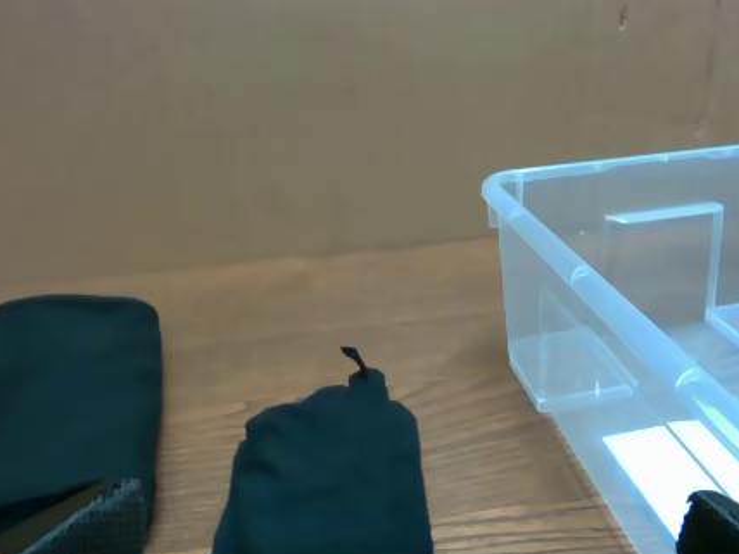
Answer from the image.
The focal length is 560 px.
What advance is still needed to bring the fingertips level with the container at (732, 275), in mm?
339
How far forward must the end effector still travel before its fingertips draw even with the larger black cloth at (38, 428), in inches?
7.1
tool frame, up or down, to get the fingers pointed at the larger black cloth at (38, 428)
down
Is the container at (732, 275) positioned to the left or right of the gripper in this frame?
right
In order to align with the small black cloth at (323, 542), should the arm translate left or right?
left
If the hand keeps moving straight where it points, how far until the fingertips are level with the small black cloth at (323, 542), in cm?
10.6
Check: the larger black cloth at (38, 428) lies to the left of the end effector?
Yep
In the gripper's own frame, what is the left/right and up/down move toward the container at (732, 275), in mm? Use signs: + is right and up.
254, -96
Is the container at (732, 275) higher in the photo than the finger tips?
Yep
